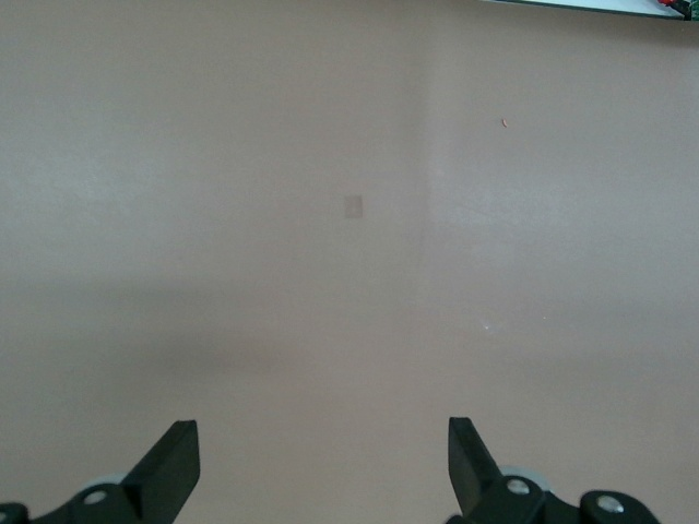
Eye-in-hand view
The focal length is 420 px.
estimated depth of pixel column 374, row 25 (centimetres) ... 54.3
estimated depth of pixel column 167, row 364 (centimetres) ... 56.3
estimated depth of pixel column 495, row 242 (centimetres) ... 57.5
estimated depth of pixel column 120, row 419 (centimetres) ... 56.5
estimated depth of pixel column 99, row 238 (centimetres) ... 54.5
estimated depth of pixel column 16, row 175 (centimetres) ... 53.3
